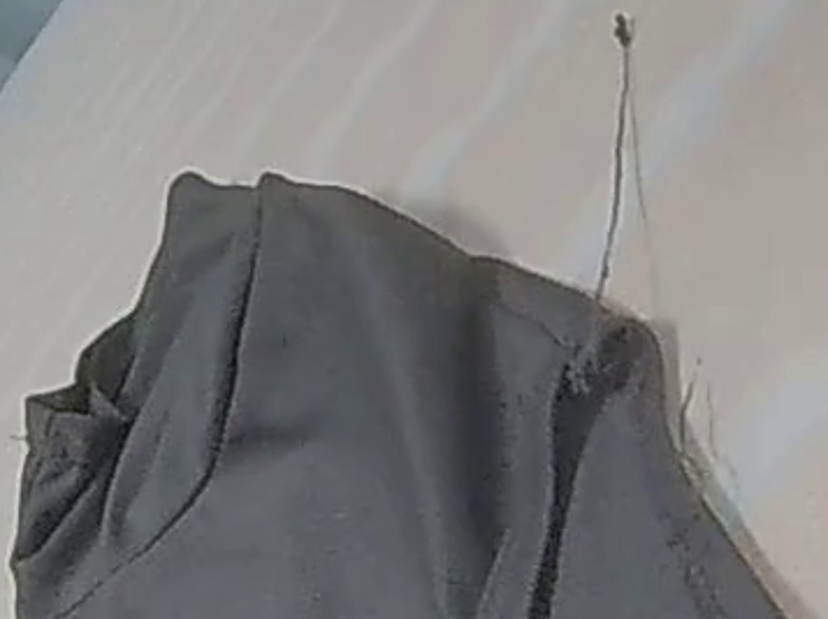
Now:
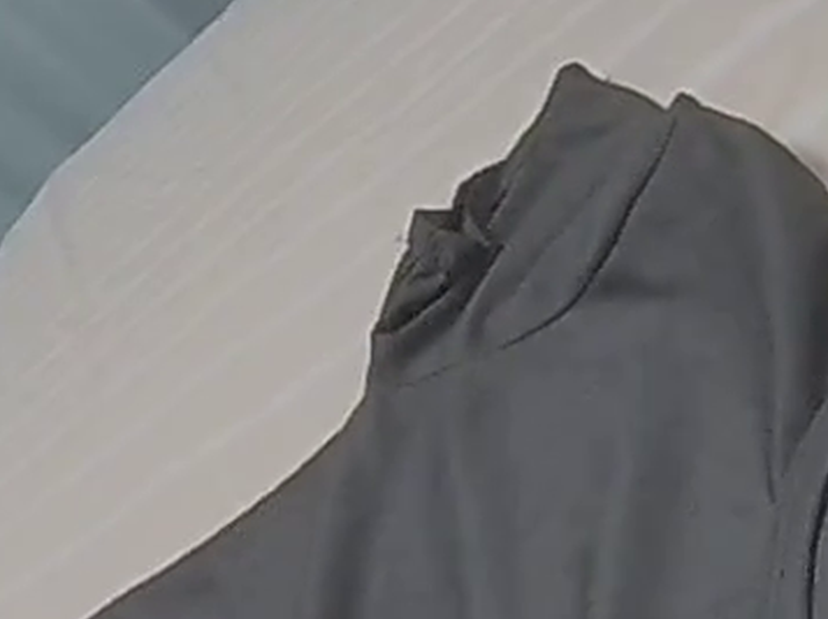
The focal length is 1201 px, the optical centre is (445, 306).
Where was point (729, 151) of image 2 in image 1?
[324, 233]
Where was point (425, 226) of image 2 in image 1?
[45, 414]
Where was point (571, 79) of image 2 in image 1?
[184, 193]
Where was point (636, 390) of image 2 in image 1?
[283, 576]
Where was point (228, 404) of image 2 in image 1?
out of view
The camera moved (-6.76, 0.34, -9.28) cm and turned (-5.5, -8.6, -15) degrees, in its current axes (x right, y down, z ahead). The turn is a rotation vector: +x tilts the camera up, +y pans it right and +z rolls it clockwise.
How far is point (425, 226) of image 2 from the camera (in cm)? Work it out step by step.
Match in image 1: (45, 414)
Lens distortion: too large to triangulate
Estimated depth ≈ 50.3 cm
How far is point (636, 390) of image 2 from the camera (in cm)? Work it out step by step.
Match in image 1: (283, 576)
Lens distortion: small
Corrected for the turn = (283, 576) rotated by (5.5, 8.6, 15) degrees = (416, 429)
Parallax in x = 416 − 636 = -220 px
Pixels from centre = 416 − 445 = -29 px
Depth = (focal length × move right − pixels from centre × move ahead) / parallax = (1201 × (-6.76) − (-29) × (-9.28)) / (-220) = (-8118.76 − 269.12) / (-220) = -8387.88 / (-220) = 38.1 cm
